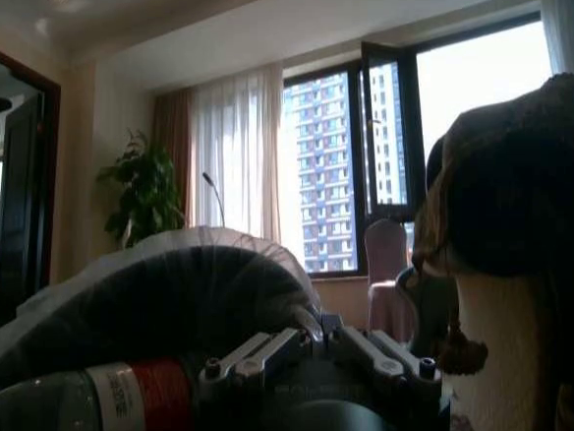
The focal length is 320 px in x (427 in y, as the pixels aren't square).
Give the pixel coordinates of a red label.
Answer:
(165, 402)

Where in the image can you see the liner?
(171, 249)

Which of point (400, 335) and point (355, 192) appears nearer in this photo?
point (400, 335)

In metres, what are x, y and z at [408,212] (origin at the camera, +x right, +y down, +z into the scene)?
(1.180, -0.025, 3.092)

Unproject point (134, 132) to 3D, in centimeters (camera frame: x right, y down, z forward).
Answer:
(-173.9, -70.7, 363.2)

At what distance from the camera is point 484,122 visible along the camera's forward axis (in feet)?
3.570

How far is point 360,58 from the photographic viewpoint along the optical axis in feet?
11.225

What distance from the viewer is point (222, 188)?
3.685m

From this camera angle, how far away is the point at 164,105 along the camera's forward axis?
3932 millimetres

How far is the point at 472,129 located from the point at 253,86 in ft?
9.607

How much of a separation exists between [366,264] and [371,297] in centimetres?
72.2

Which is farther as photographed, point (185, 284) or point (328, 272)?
point (328, 272)

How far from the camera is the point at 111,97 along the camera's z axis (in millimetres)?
3362

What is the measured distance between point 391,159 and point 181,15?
2254 mm

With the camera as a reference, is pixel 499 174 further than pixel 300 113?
No

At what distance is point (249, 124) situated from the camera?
143.88 inches

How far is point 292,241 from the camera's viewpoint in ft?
11.098

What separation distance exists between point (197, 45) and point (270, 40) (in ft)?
2.379

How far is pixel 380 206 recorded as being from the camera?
3167mm
